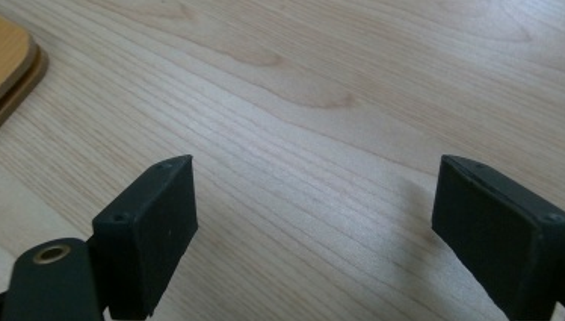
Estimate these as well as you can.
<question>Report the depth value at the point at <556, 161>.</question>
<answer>0.111 metres</answer>
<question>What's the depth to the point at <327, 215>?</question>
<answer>0.111 metres</answer>
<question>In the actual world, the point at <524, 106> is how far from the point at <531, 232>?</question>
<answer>0.079 metres</answer>
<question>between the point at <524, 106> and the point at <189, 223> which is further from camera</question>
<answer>the point at <524, 106></answer>
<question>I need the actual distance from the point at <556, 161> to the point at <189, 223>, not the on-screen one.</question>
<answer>0.123 metres</answer>
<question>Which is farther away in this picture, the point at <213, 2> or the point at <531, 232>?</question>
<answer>the point at <213, 2></answer>
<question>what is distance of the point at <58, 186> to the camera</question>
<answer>0.122 metres</answer>
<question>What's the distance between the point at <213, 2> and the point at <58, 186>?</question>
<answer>0.098 metres</answer>
